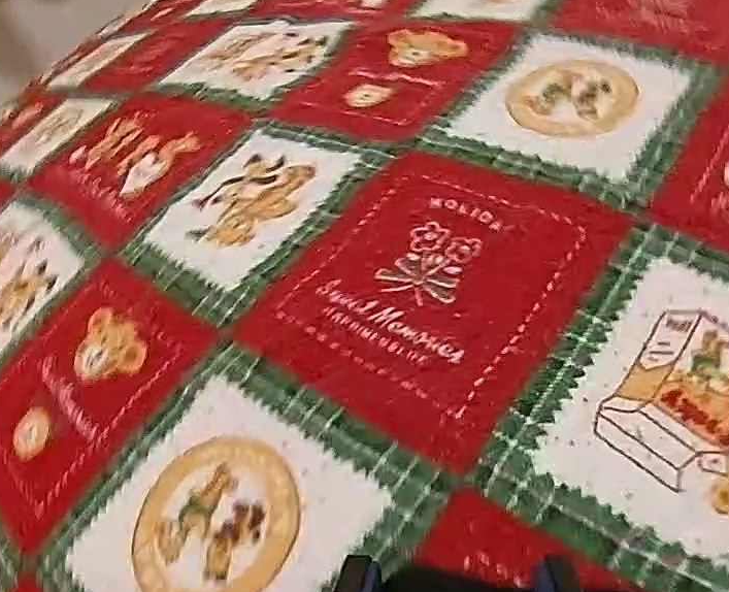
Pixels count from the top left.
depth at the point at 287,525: 141 mm
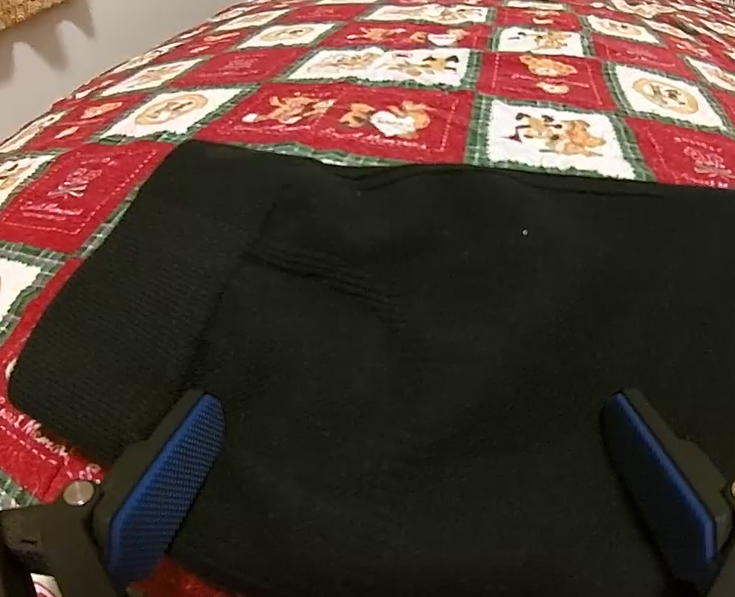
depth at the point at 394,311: 128 mm
